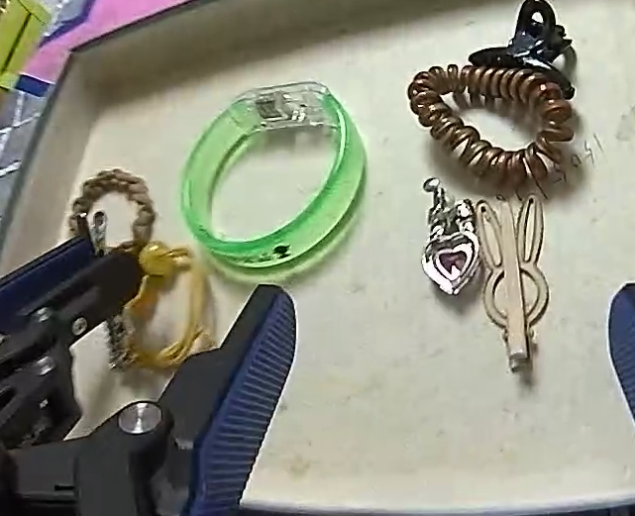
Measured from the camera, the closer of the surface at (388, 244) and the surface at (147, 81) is the surface at (388, 244).
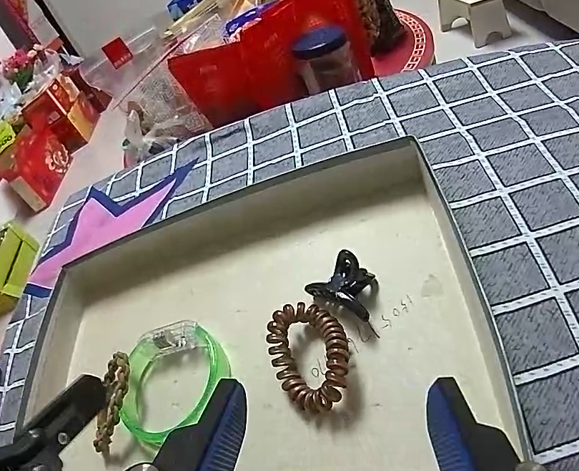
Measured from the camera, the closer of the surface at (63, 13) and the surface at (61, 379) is the surface at (61, 379).
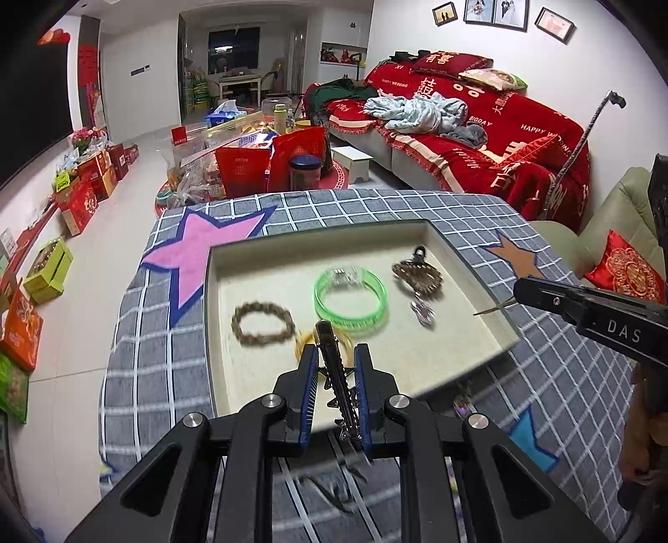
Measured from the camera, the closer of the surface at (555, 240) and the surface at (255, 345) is the surface at (255, 345).
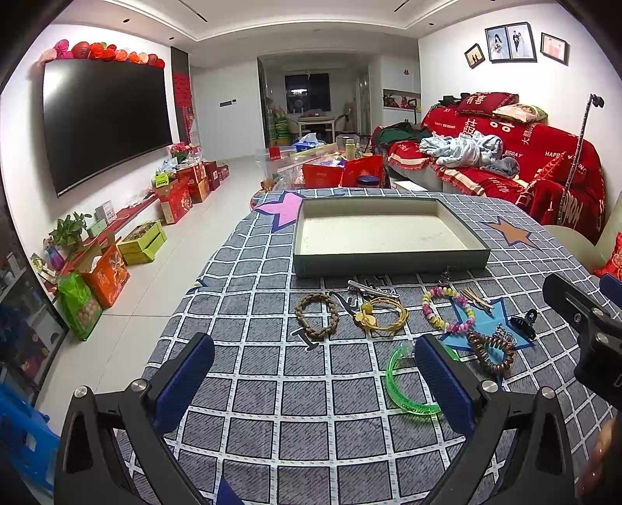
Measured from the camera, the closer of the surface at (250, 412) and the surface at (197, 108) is the surface at (250, 412).
